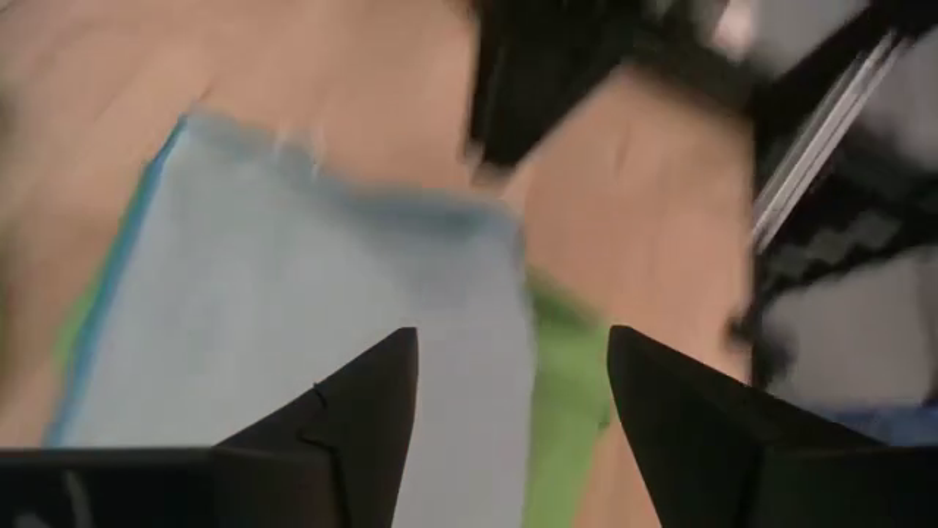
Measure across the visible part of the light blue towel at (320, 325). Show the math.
Physical size ≈ 20.6 cm
Endpoints: (104, 274), (532, 376)
Size in pixels = √((532 - 104)² + (376 - 274)²) = 440 px
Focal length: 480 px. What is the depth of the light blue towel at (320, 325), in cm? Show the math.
Depth = focal length · physical size / size in pixels = 480 · 20.6 / 440 = 22.5 cm
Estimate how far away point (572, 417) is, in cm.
23.9
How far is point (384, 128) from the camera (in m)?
0.30
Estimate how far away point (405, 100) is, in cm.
31.3
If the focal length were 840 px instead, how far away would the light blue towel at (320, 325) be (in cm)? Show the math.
Depth = focal length · physical size / size in pixels = 840 · 20.6 / 440 = 39.3 cm
